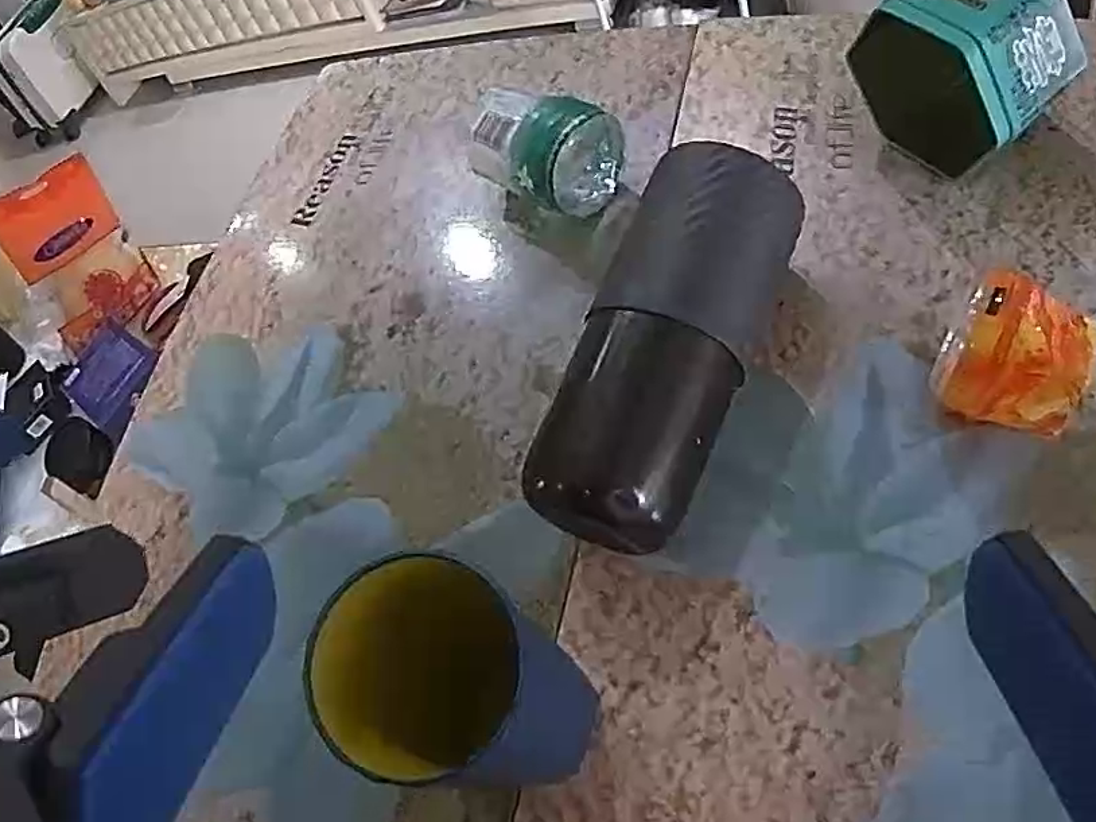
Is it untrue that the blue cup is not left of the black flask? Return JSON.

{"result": "yes"}

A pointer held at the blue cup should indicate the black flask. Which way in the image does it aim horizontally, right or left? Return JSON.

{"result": "right"}

